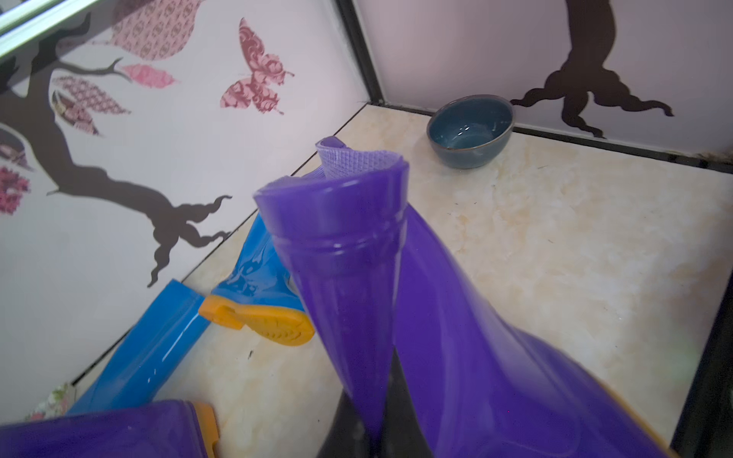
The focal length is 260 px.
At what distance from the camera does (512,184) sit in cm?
40.9

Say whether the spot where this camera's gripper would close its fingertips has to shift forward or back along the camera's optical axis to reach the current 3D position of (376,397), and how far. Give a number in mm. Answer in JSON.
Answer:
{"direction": "back", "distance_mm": 29}

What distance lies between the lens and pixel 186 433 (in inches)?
12.50

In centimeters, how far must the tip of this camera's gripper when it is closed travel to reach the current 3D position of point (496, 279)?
29.4

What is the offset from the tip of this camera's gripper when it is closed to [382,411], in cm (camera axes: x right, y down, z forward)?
(0.4, -0.4, -2.8)

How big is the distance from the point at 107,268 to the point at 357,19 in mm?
781

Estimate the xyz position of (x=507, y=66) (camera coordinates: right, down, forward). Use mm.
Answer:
(265, -276, 486)

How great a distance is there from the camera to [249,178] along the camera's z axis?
0.648 m

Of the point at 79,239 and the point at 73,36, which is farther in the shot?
the point at 79,239

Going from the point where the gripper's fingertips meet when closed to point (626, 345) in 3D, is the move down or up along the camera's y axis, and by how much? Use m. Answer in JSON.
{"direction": "down", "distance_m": 0.066}

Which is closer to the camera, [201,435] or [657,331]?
[657,331]

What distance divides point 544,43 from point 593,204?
0.265 m

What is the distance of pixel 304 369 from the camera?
0.360 meters

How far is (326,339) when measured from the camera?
6.8 cm

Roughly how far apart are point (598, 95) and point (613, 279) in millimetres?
302

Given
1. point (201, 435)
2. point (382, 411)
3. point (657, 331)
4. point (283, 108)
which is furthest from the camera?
point (283, 108)

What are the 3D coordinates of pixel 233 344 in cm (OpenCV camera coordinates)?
(-22.4, 19.2, 42.6)

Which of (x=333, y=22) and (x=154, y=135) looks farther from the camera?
(x=333, y=22)

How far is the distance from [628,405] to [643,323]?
0.079m

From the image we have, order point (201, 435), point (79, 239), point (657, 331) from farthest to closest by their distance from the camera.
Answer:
1. point (79, 239)
2. point (201, 435)
3. point (657, 331)

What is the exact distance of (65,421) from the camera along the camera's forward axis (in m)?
0.278

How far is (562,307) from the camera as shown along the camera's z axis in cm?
29.2

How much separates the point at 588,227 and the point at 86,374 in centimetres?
94.1

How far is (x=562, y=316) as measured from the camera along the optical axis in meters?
0.287

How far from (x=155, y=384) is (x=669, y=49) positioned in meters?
0.877

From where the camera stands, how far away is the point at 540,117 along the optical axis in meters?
0.504

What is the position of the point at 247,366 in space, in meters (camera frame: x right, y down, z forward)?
(-0.185, 0.210, 0.393)
